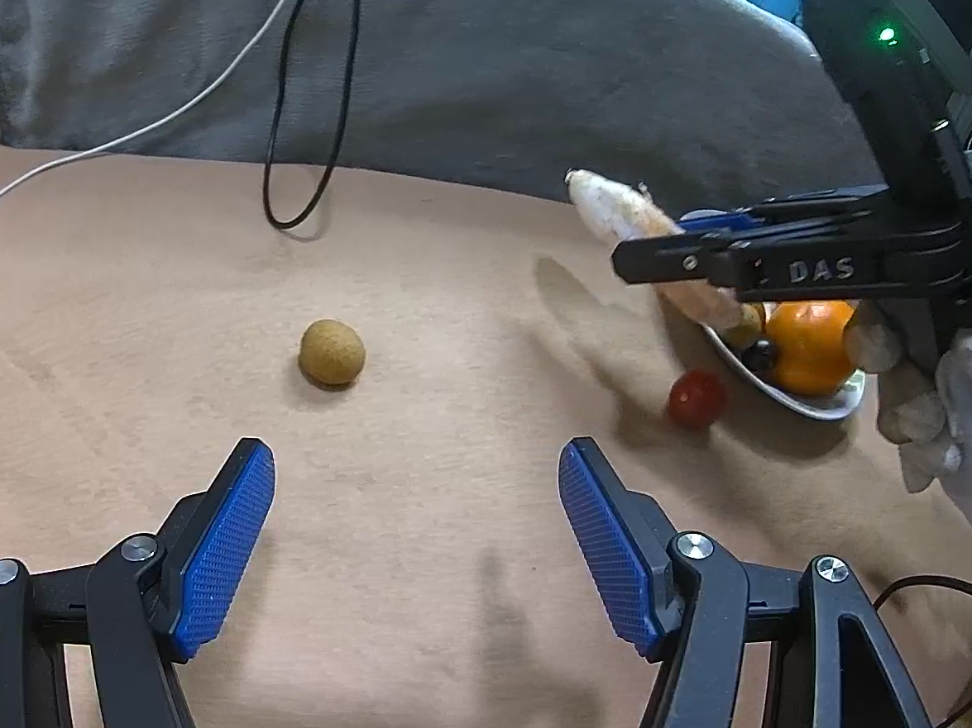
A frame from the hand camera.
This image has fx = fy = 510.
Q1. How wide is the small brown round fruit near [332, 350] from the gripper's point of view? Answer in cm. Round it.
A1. 3 centimetres

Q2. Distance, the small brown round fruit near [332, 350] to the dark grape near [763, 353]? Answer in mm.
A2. 231 millimetres

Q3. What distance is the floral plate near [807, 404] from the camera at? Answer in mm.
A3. 233 millimetres

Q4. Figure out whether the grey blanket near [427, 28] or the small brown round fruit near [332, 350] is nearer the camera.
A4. the small brown round fruit

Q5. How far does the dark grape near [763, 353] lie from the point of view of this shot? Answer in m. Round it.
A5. 0.24 metres

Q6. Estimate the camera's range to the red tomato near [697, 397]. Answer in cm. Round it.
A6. 22 centimetres

